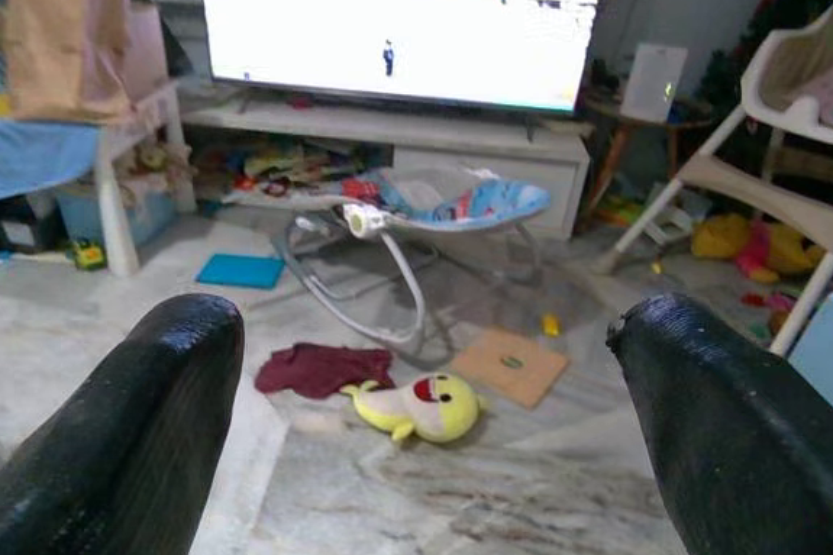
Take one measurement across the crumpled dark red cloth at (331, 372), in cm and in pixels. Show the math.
Real size ~ 27.2 cm
Opposite edges: (260, 367), (390, 377)
Apparent size = sqrt((390 - 260)**2 + (377 - 367)**2) = 130 px
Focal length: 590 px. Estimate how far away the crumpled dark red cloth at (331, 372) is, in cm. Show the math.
Depth = focal length * real size / apparent size = 590 * 27.2 / 130 = 123.4 cm
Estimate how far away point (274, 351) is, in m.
1.294
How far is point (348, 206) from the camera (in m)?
1.260
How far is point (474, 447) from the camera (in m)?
1.087
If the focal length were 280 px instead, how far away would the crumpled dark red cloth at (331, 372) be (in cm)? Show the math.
Depth = focal length * real size / apparent size = 280 * 27.2 / 130 = 58.6 cm
